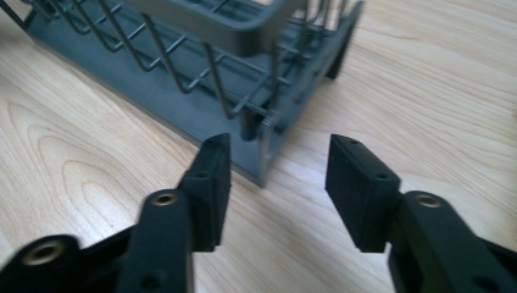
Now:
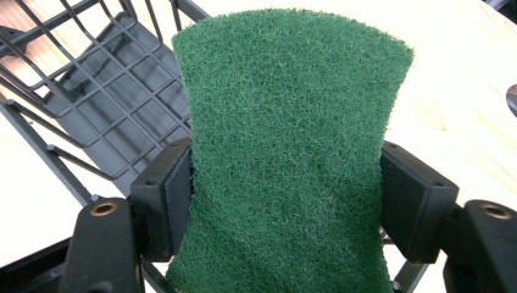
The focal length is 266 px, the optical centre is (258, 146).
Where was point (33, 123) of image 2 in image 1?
[20, 53]
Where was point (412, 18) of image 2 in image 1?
out of view
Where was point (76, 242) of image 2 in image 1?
on the gripper
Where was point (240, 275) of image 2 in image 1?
out of view
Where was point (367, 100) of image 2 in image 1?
out of view
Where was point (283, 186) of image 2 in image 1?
out of view
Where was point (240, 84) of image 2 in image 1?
out of view
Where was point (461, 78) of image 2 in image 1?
out of view
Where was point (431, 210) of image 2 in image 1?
on the gripper
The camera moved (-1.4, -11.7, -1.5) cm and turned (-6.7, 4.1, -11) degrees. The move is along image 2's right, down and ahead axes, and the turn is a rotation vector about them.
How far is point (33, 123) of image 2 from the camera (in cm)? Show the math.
In image 1: (20, 53)
Lens distortion: small
Corrected for the turn = (20, 53) rotated by (6.7, -4.1, 11) degrees = (-5, -45)
Parallax in y = -45 − 123 = -168 px
Pixels from centre = -45 − 146 = -191 px
Depth = (focal length × move down − pixels from centre × move ahead) ÷ parallax = (266 × (-11.7) − (-191) × (-1.5)) ÷ (-168) = (-3112.2 − 286.5) ÷ (-168) = -3398.7 ÷ (-168) = 20.2 cm
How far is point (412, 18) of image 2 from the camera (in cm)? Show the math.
In image 1: out of view, so can't triangulate
Depth ≈ 27.7 cm
